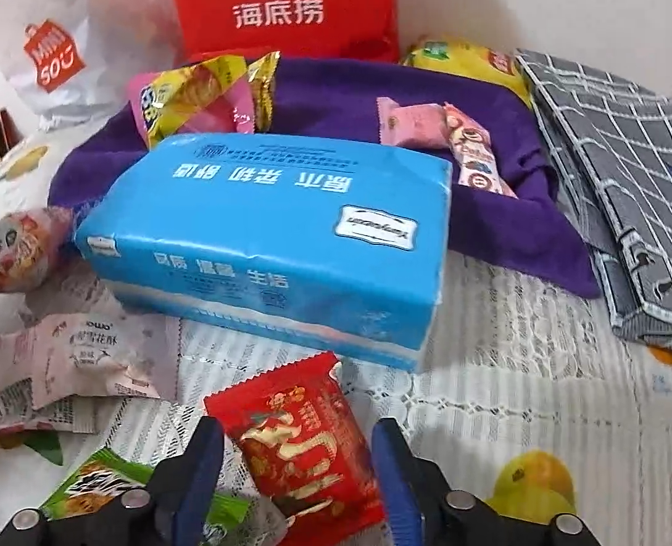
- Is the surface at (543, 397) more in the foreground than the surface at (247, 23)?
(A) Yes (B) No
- (A)
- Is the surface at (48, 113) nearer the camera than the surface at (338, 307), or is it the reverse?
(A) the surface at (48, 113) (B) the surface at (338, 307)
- (B)
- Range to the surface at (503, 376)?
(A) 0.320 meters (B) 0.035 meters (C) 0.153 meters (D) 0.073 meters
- (C)
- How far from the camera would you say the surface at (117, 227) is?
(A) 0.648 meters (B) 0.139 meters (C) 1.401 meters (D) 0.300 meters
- (B)
